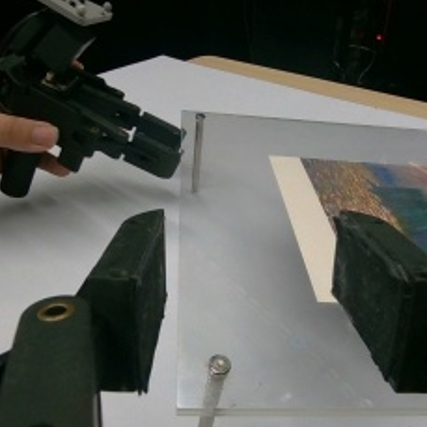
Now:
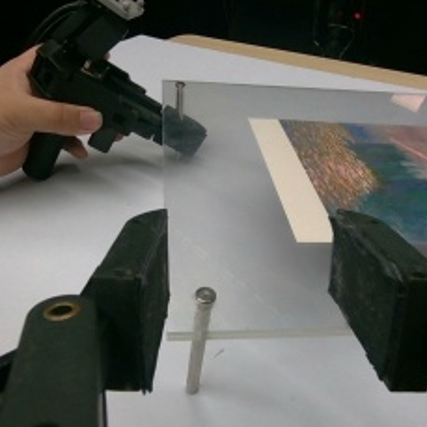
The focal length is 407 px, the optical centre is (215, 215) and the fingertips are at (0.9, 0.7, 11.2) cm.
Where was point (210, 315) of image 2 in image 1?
[223, 388]
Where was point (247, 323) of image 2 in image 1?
[260, 400]
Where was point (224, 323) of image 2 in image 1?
[237, 399]
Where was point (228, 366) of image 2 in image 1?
out of view
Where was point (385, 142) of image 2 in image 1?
[411, 186]
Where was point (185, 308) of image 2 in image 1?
[197, 379]
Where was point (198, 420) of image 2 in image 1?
out of view
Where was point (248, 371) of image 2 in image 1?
out of view
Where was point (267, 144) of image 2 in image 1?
[288, 186]
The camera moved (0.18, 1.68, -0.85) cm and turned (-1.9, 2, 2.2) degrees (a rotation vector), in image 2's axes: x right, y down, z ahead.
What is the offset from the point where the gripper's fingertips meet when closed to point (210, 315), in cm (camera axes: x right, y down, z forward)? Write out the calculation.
Same point in image 1: (223, 388)
Lens distortion: small
With the camera's turn undone = (223, 388) rotated by (1.9, -2, -2.2) degrees = (215, 372)
Parallax in y = 372 - 315 = 57 px
Pixels from centre = 372 - 215 = 157 px
Depth = (focal length × move down - pixels from centre × move ahead) / parallax = (407 × 1.68 - 157 × (-0.85)) / 57 = (683.76 - (-133.45)) / 57 = 817.21 / 57 = 14.3 cm
Right of the camera = (x - centre x) × depth / focal length = (210 - 215) × 14.3 / 407 = -0.2 cm
Down from the camera = (y - centre y) × depth / focal length = (315 - 215) × 14.3 / 407 = 3.5 cm
From the fingertips = (right, down, depth) - fingertips = (-0.2, 3.5, 14.3) - (0.9, 0.7, 11.2) = (-1.1, 2.8, 3.1) cm
Would the fingertips close on that exact spot? no
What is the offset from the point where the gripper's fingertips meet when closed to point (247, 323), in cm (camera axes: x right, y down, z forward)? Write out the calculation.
Same point in image 1: (260, 400)
Lens distortion: small
With the camera's turn undone = (260, 400) rotated by (1.9, -2, -2.2) degrees = (252, 382)
Parallax in y = 382 - 323 = 59 px
Pixels from centre = 382 - 215 = 167 px
Depth = (focal length × move down - pixels from centre × move ahead) / parallax = (407 × 1.68 - 167 × (-0.85)) / 59 = (683.76 - (-141.95)) / 59 = 825.71 / 59 = 14.0 cm
Right of the camera = (x - centre x) × depth / focal length = (247 - 215) × 14.0 / 407 = 1.1 cm
Down from the camera = (y - centre y) × depth / focal length = (323 - 215) × 14.0 / 407 = 3.7 cm
From the fingertips = (right, down, depth) - fingertips = (1.1, 3.7, 14.0) - (0.9, 0.7, 11.2) = (0.2, 3.0, 2.8) cm
Would the fingertips close on that exact spot? no
